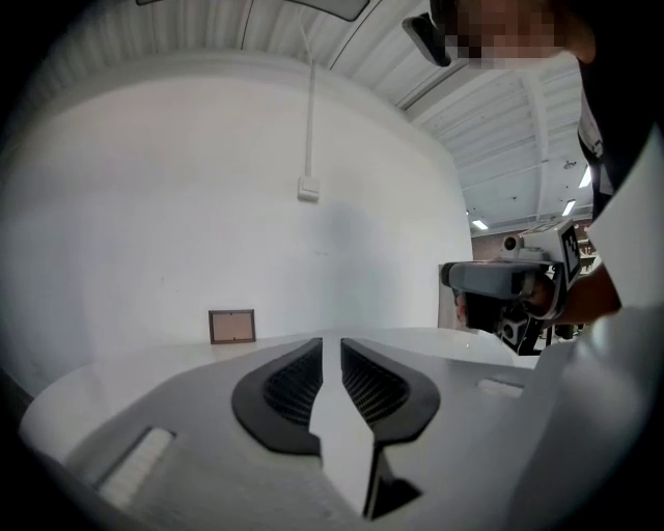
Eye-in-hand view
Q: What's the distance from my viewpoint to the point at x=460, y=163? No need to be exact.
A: Close to 1.89 m.
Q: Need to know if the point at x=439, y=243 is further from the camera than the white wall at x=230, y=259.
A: yes
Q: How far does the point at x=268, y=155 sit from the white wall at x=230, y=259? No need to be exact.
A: Best guess: 0.50 m.
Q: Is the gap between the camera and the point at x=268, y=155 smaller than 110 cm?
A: yes
